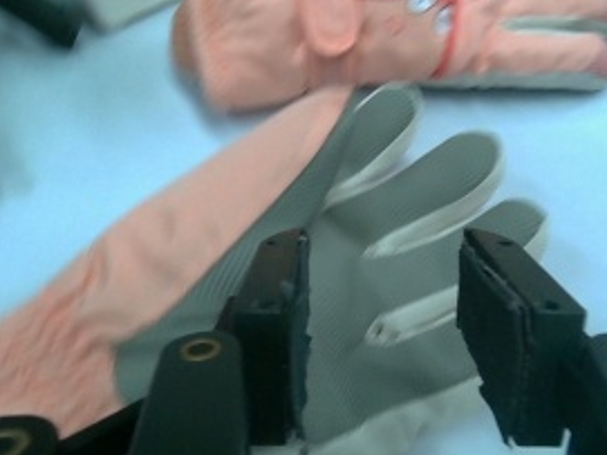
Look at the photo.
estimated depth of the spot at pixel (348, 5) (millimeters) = 197
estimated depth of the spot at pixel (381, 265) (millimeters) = 177
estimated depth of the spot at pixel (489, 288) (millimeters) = 85
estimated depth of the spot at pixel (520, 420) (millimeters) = 74
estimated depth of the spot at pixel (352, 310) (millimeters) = 169
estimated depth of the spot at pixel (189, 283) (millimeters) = 184
